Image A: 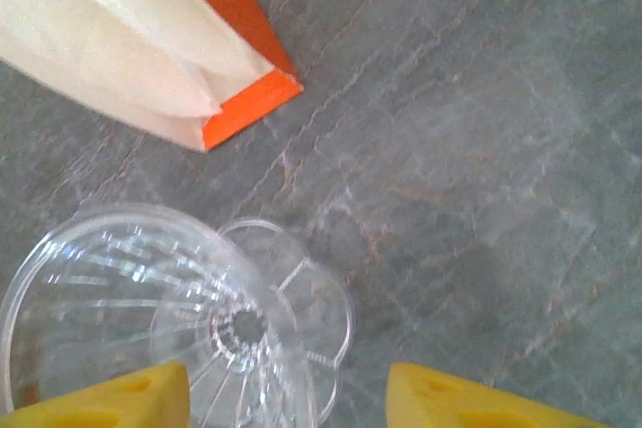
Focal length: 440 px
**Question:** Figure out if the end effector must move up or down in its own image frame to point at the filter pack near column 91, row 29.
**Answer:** Up

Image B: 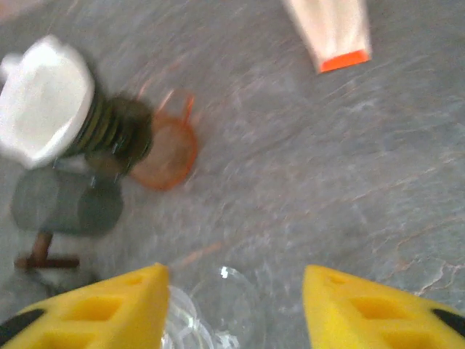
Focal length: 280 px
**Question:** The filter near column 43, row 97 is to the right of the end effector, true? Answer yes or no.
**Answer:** No

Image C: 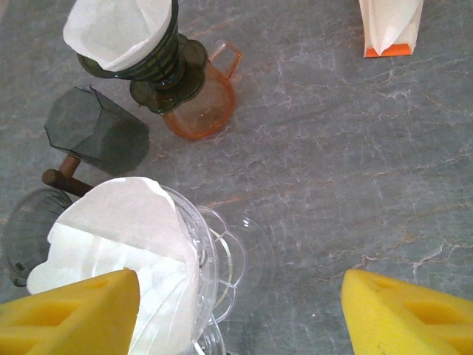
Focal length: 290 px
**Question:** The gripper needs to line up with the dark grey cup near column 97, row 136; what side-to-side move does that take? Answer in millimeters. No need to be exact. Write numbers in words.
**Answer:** Left: one hundred sixty-five millimetres

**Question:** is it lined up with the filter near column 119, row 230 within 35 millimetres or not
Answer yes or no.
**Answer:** No

